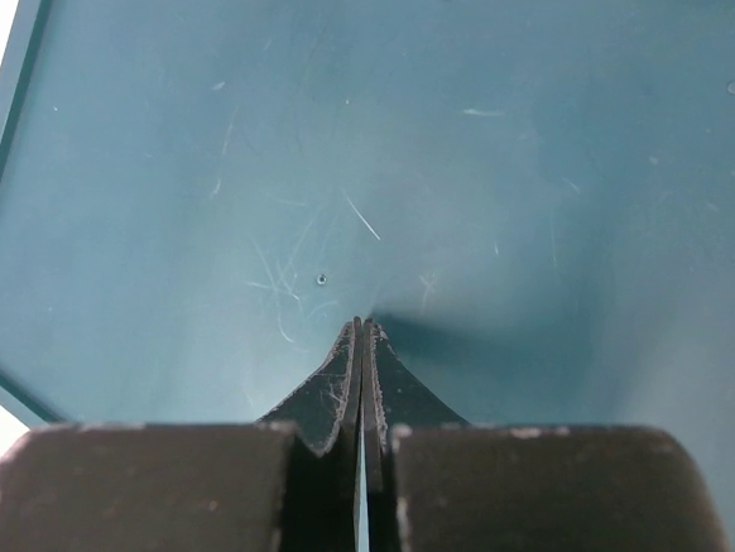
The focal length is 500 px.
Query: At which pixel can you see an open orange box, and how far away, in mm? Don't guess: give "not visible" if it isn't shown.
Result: not visible
Query: depth of the teal box located at (347, 190)
Tell me briefly. Don't guess: give "not visible" if it isn't shown.
Result: 154 mm, roughly.
Query: Tell me the distance from the camera to point (352, 182). Tell me briefly.
Result: 153 mm, roughly.
Query: From the viewpoint of this shot, is point (54, 173) under 130 mm away? (yes/no)
Result: no
